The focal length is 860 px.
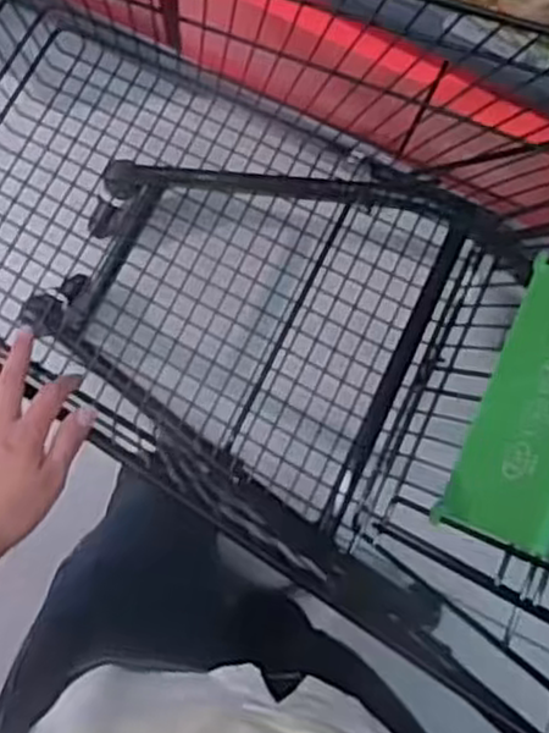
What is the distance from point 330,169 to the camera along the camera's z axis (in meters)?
0.984

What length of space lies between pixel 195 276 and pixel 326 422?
216 millimetres

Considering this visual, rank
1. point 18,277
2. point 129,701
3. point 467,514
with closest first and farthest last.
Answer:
1. point 129,701
2. point 467,514
3. point 18,277

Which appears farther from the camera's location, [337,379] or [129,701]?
[337,379]

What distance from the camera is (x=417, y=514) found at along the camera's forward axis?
84.9 centimetres

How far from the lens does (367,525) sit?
0.932 meters

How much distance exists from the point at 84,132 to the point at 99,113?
0.094 ft

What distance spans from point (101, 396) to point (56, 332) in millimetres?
84

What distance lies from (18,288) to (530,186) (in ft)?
1.833

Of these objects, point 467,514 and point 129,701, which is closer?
point 129,701

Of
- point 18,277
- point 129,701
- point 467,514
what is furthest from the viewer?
point 18,277

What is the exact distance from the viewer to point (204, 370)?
3.152 feet

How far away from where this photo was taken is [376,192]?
1012mm

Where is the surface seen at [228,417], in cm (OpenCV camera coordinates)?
(-5.0, 5.1, 96.7)

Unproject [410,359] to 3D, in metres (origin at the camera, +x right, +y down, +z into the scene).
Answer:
(0.158, -0.012, 1.023)

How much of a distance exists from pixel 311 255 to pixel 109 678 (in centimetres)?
59.5

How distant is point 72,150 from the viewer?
939mm

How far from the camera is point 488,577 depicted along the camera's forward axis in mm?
732

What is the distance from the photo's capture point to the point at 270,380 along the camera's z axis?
978 mm

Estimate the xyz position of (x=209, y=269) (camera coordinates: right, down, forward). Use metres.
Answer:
(-0.073, -0.111, 0.965)

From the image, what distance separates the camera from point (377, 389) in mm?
1002

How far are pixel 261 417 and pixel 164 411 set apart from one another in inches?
4.21

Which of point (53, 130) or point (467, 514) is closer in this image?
point (467, 514)
